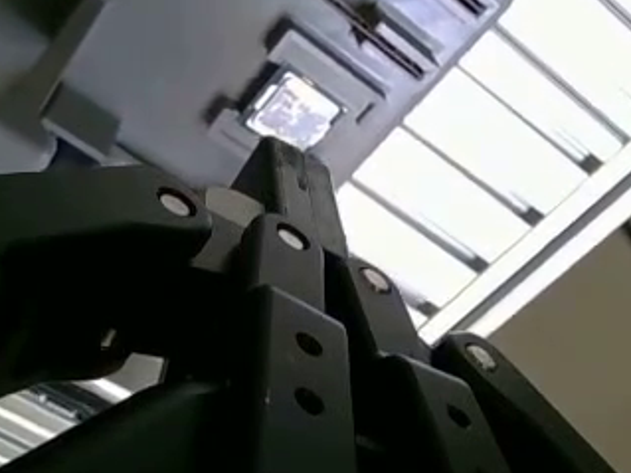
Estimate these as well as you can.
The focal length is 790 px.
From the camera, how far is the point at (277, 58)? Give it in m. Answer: The z-distance from the camera to the point at (277, 58) is 0.345 meters.
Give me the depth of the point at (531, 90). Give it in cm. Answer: In camera coordinates, the point at (531, 90) has a depth of 37.9 centimeters.
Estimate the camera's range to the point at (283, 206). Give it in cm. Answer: Seen from the camera, the point at (283, 206) lies at a depth of 13.8 centimeters.
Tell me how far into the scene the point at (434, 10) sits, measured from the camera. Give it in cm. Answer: From the lens, the point at (434, 10) is about 34.4 centimeters away.
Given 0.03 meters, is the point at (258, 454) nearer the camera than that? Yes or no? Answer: no
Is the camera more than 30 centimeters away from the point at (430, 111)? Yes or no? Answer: yes
